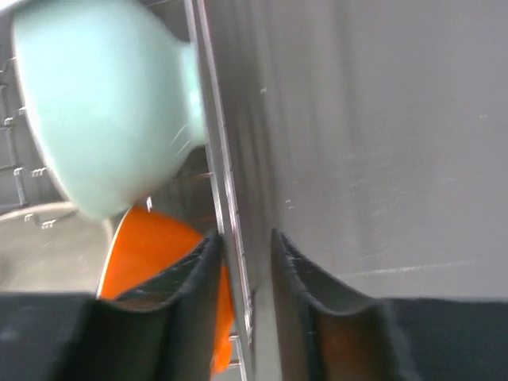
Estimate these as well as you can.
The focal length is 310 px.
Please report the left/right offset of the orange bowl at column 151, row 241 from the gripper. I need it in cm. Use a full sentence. The lateral shift required before the jaws line up with the orange bowl at column 151, row 241 is 4.5 cm to the left.
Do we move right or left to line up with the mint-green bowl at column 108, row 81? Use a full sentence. To line up with the mint-green bowl at column 108, row 81, the gripper must shift left.
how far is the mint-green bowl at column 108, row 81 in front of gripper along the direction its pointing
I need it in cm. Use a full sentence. Along the gripper's pointing direction, the mint-green bowl at column 108, row 81 lies ahead of the fingertips by 3.2 cm.
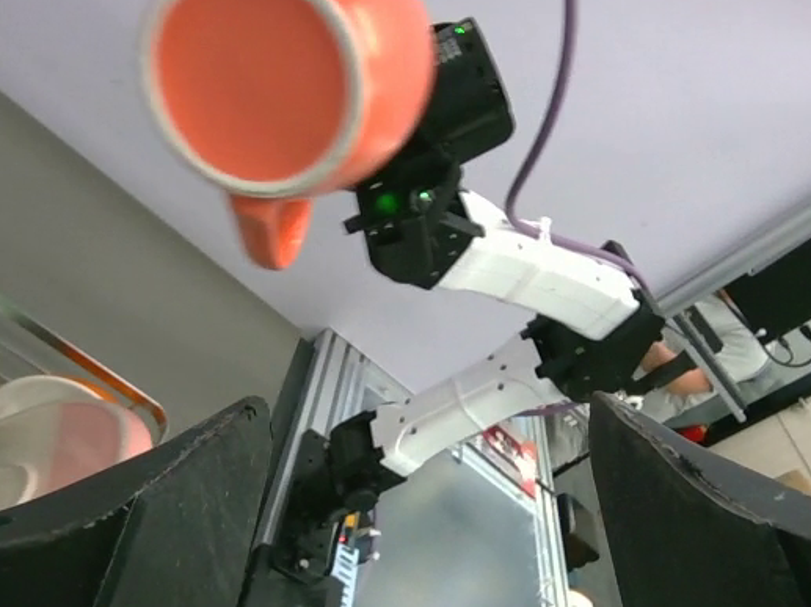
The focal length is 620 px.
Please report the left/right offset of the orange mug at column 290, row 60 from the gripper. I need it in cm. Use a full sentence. The lateral shift required before the jaws line up with the orange mug at column 290, row 60 is 3.4 cm to the left.
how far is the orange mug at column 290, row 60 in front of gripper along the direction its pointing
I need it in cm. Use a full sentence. Along the gripper's pointing direction, the orange mug at column 290, row 60 lies ahead of the fingertips by 6.5 cm.
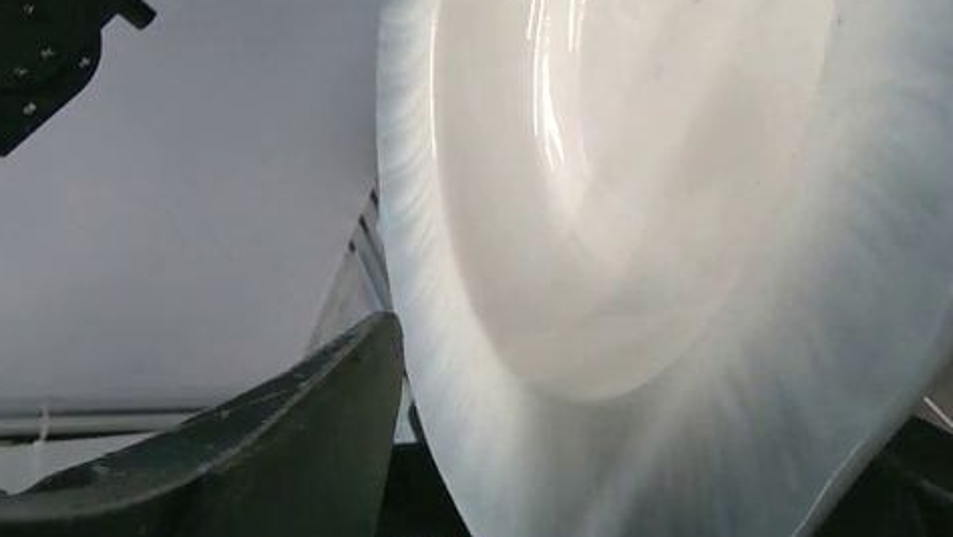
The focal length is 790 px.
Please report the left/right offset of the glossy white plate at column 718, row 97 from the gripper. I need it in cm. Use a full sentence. The lateral shift required before the jaws line up with the glossy white plate at column 718, row 97 is 2.8 cm to the right.
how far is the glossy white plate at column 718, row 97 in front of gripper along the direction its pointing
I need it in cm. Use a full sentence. Along the gripper's pointing direction, the glossy white plate at column 718, row 97 lies ahead of the fingertips by 2.6 cm.
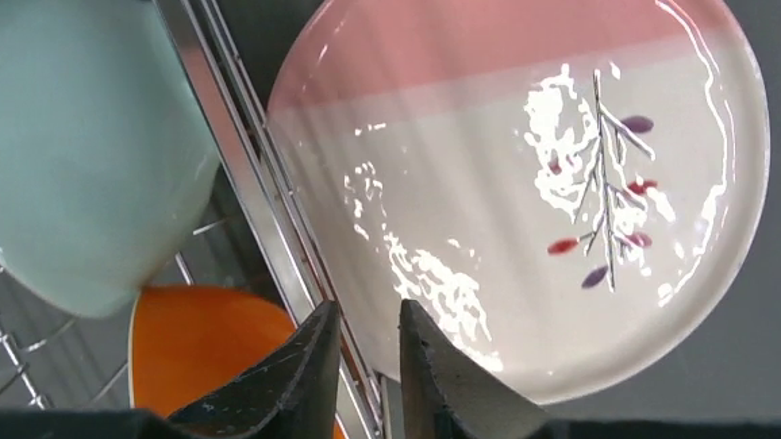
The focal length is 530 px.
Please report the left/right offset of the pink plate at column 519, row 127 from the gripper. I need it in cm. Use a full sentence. The lateral shift required before the jaws line up with the pink plate is 6.4 cm to the right.
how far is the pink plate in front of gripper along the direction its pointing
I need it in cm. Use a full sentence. Along the gripper's pointing direction, the pink plate lies ahead of the fingertips by 10.5 cm.
